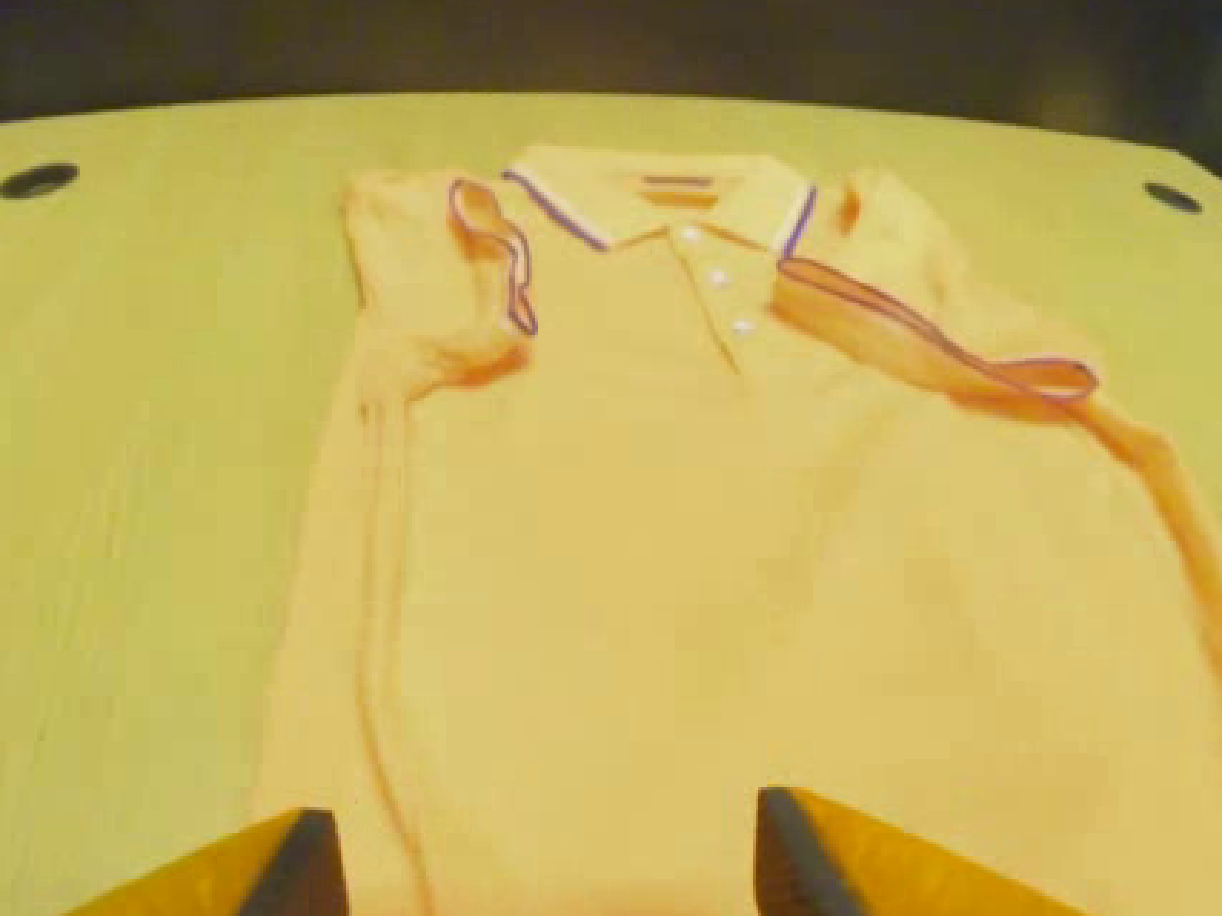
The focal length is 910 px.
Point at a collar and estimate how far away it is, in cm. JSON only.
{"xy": [596, 187], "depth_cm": 51.2}
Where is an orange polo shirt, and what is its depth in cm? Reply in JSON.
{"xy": [748, 536], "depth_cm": 29.4}
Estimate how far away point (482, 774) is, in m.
0.218
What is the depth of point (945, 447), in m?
0.328
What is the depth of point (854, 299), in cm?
38.4
